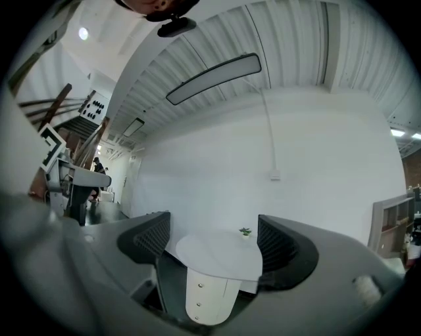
Operator: The spot at <169, 155> vs the tiny potted plant at <244, 230>: how much deeper into the scene is the first?
Robot: 100 cm
Operator: The spot at <152, 142> vs the spot at <185, 75>: how much deeper into the scene is the first?
Robot: 127 cm
Operator: The spot at <155, 184> vs the spot at <205, 203>: how much deeper into the scene is the first?
Robot: 62 cm
